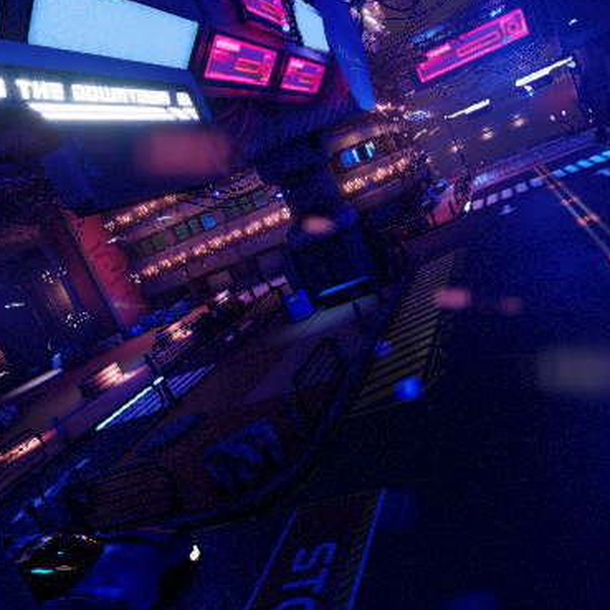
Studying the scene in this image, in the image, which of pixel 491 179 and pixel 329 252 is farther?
pixel 491 179

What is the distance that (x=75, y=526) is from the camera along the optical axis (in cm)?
1371

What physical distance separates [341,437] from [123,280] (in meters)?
37.8

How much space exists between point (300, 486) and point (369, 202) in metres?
30.0

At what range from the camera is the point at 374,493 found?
9395 mm

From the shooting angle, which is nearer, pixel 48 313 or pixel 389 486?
pixel 389 486

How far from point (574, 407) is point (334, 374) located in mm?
7522

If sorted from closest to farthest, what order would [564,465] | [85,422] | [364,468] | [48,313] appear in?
[564,465]
[364,468]
[85,422]
[48,313]

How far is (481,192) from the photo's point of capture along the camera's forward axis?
40008mm

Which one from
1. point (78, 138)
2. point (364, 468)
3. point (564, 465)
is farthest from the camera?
point (364, 468)

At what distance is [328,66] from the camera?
2058 centimetres

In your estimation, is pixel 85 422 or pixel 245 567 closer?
pixel 245 567

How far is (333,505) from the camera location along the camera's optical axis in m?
9.69

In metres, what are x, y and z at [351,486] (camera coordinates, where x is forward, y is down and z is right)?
(9.94, 3.26, 0.92)

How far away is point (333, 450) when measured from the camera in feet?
38.0

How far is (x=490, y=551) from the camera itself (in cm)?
694

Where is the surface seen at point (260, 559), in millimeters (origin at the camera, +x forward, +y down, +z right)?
(9272, 4113, -642)

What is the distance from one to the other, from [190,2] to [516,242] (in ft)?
50.2

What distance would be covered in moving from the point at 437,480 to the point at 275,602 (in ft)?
9.86

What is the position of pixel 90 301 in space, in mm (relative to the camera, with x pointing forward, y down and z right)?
(44460, -529, -16490)

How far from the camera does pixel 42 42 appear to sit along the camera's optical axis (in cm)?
851

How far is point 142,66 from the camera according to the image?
263 inches

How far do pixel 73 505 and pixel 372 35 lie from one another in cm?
4603
